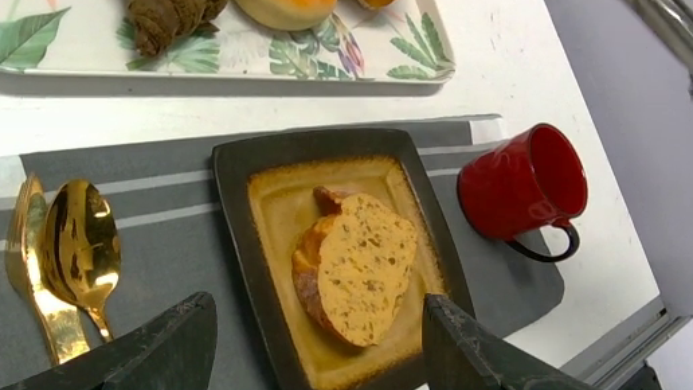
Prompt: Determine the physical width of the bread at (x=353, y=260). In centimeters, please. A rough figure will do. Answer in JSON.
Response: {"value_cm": 9}

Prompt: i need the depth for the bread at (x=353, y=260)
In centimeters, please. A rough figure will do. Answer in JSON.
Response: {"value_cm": 37}

